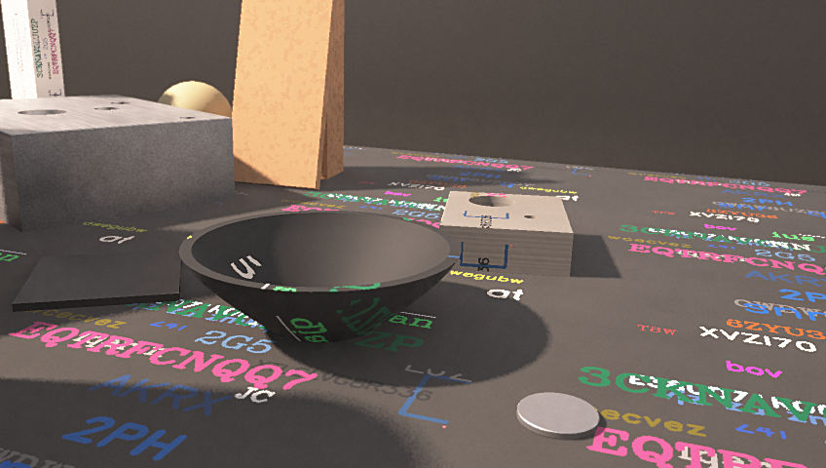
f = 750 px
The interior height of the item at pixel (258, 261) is 2.6 centimetres.
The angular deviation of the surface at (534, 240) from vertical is 0°.
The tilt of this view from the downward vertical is 74°.
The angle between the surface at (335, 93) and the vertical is 0°.
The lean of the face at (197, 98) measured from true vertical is 41°.
